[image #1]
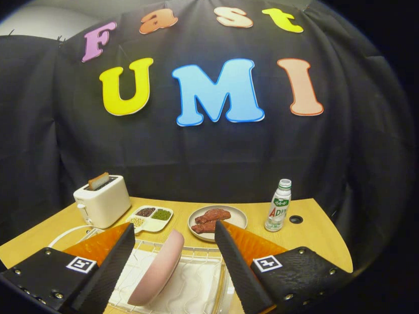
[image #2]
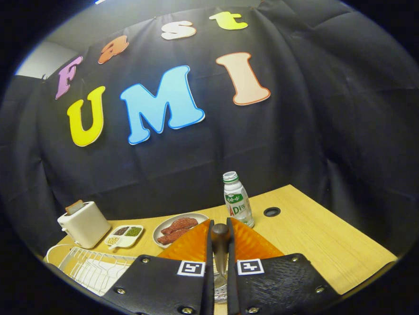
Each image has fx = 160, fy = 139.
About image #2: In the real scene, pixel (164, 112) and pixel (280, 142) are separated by 0.49 metres, point to point.
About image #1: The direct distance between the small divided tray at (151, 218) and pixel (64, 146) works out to 0.76 metres.
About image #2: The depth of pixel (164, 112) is 0.60 metres.
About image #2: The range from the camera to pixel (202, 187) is 0.62 metres.
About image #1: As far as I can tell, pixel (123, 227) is 0.12 metres from the camera.
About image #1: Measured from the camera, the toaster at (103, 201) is 0.45 metres away.
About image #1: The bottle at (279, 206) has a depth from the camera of 0.43 metres.
